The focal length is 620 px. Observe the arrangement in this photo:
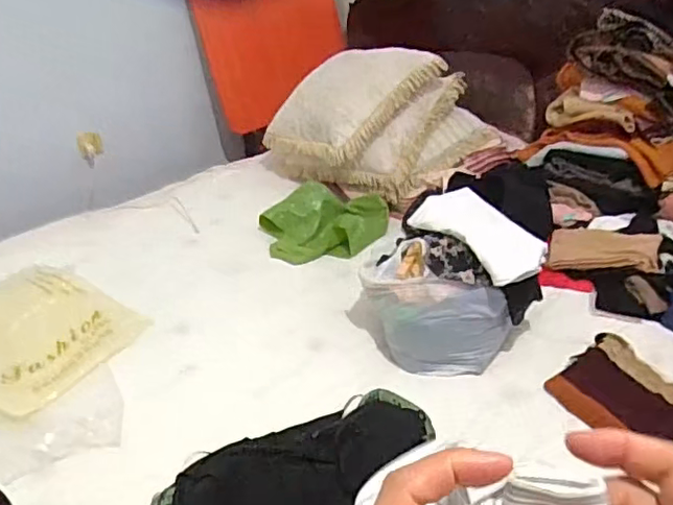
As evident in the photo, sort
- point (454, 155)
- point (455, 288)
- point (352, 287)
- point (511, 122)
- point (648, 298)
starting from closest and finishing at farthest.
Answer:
point (455, 288), point (648, 298), point (352, 287), point (454, 155), point (511, 122)

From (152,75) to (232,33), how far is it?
444mm

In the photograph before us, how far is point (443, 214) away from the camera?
1.237 m

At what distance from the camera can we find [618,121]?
5.228 ft

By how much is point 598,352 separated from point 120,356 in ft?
3.214

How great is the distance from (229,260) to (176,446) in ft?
1.909

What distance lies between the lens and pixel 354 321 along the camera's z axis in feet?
4.796

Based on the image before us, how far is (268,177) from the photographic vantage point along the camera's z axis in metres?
2.105

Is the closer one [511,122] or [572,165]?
[572,165]

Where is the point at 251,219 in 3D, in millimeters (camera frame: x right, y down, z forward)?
(-246, -95, 1793)

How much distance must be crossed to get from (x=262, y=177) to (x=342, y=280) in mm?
724

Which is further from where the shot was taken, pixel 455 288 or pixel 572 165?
pixel 572 165

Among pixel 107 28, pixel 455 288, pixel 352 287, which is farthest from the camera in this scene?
pixel 107 28

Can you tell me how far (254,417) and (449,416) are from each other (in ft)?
1.246

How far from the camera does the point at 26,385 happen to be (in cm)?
127.5

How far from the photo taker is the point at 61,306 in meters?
1.452

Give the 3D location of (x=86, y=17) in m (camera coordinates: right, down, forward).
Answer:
(-1.012, -0.953, 2.514)

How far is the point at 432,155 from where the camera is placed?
181.0 cm

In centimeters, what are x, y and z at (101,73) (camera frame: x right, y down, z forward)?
(-99.1, -75.7, 262.7)

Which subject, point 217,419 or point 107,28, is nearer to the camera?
point 217,419

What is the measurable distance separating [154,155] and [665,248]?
2.113 metres

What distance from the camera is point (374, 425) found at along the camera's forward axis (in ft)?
3.275

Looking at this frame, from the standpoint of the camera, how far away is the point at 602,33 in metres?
1.539
